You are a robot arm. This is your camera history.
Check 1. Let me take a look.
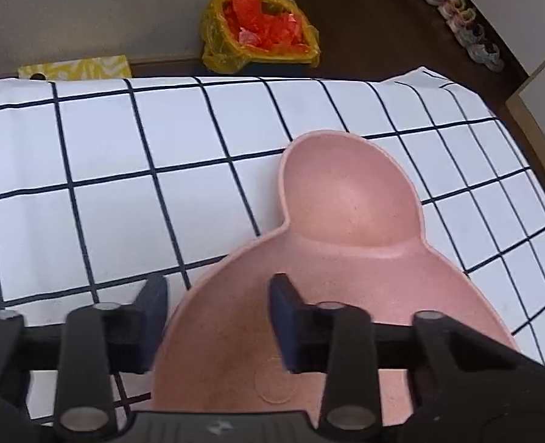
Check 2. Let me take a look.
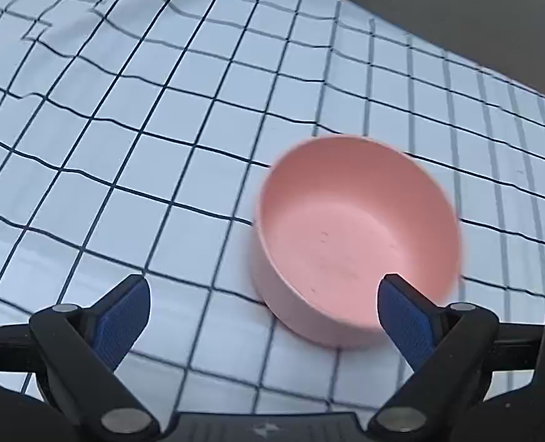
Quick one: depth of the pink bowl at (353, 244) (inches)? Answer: 11.0 inches.
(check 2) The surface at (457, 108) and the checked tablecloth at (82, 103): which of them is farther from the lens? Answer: The surface at (457, 108).
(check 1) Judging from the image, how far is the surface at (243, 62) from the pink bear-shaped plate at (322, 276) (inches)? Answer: 33.2 inches.
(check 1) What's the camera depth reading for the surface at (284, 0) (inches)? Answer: 41.0 inches.
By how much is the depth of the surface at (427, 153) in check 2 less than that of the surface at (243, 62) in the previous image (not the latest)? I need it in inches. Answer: 23.8 inches.
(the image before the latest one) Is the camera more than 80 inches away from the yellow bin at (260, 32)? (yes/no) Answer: No.
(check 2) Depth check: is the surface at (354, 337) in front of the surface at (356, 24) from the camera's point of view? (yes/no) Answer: Yes.
